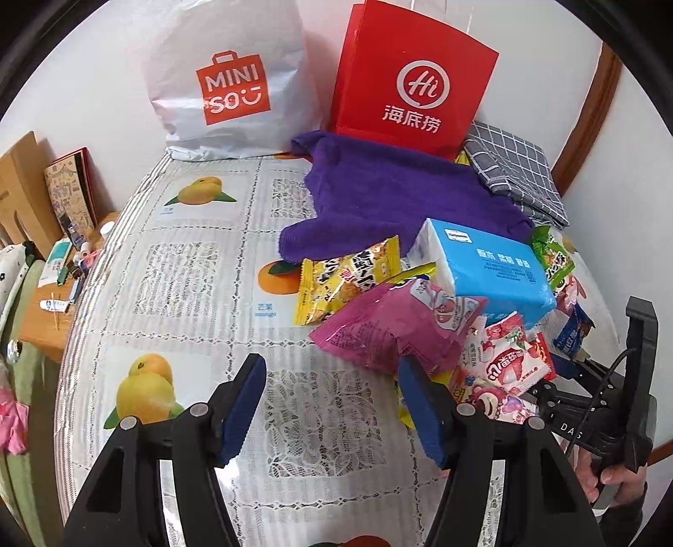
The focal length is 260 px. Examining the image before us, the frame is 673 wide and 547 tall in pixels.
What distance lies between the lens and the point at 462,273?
0.183 m

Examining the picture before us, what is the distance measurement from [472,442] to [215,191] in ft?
1.078

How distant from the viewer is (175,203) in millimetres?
251

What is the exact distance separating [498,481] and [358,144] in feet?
1.468

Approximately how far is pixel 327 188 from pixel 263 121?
149 millimetres

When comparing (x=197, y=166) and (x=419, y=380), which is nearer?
(x=419, y=380)

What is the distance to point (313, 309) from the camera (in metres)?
0.193

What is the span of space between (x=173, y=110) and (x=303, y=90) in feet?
0.593

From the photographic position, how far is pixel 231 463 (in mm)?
130

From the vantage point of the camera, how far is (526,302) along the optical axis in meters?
0.190

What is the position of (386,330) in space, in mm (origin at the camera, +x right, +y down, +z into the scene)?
(32, 23, 150)

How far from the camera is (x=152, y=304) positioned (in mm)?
181

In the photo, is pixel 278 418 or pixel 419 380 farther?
pixel 278 418

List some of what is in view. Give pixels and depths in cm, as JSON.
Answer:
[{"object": "magenta packet", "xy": [387, 333], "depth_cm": 15.0}, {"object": "purple cloth", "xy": [387, 194], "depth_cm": 32.3}, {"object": "white shopping bag", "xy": [227, 84], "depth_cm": 22.8}, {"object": "yellow packet", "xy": [345, 282], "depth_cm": 18.5}, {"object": "red paper bag", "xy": [412, 80], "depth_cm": 26.5}, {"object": "grey checked cloth", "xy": [513, 168], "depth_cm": 40.3}]

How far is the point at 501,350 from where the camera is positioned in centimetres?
18.4

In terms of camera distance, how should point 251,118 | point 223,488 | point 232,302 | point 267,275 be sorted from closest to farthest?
1. point 223,488
2. point 232,302
3. point 267,275
4. point 251,118

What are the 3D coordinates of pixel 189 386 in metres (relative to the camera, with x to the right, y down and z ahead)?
(-0.100, 0.066, 0.153)

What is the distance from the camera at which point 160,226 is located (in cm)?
22.9
